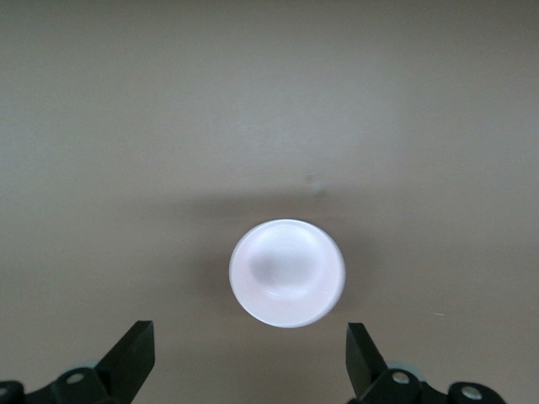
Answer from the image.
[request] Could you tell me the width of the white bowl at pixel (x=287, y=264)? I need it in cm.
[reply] About 13.0 centimetres, judging by the image.
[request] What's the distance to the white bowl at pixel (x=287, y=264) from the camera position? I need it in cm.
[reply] About 39.2 centimetres from the camera.
